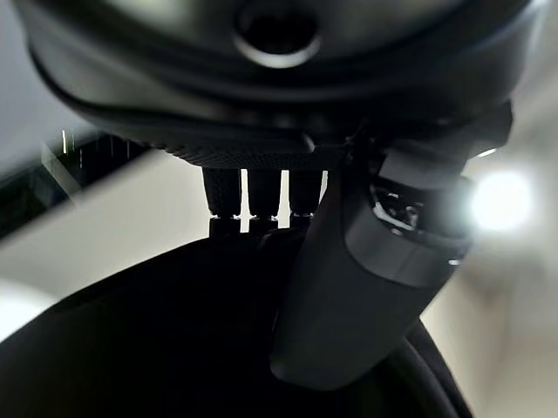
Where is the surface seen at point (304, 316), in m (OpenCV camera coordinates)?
(0.003, 0.026, 0.072)

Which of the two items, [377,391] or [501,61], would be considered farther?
[377,391]

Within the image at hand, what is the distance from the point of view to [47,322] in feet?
0.305

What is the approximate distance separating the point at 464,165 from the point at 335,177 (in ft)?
0.096

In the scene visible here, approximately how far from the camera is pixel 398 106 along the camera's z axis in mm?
53

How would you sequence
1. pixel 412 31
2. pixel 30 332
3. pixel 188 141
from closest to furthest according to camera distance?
1. pixel 412 31
2. pixel 188 141
3. pixel 30 332

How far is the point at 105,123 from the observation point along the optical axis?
0.064 metres

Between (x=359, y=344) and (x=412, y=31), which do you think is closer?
(x=412, y=31)

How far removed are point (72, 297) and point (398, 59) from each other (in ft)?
0.430

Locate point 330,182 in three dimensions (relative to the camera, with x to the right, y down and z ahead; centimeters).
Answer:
(1.0, -0.9, 6.7)

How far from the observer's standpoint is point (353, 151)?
61 mm

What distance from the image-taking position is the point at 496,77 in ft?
0.162

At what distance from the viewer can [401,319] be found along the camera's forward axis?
66 mm

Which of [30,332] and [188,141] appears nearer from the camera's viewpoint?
[188,141]

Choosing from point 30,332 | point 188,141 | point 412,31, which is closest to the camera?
point 412,31

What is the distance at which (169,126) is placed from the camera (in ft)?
0.198

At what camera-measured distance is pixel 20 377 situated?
0.081 meters

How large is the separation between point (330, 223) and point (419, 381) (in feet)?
0.214

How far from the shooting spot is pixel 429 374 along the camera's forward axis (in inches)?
3.49

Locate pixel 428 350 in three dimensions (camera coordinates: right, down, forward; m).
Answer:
(0.050, 0.049, 0.098)

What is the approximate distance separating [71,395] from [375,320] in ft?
0.307

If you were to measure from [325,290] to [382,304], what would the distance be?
1.4 cm

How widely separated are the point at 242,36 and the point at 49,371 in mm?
112
